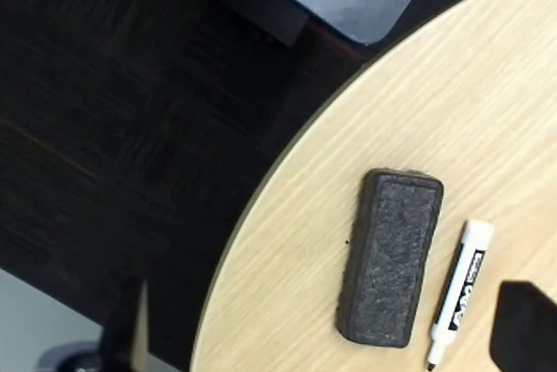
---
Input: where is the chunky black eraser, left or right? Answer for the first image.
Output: right
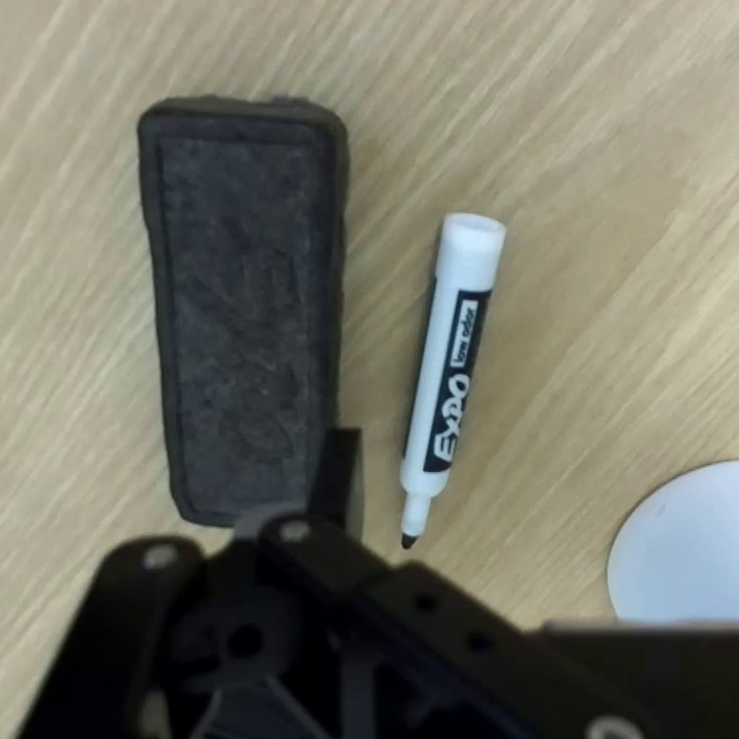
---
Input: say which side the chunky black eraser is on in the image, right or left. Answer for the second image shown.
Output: left
